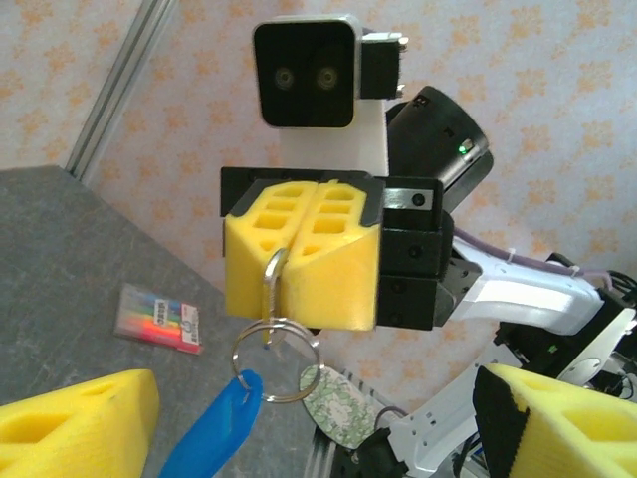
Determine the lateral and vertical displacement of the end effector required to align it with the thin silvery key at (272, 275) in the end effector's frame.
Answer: Left by 1.2 cm and up by 2.1 cm
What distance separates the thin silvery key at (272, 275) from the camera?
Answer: 9.8 cm
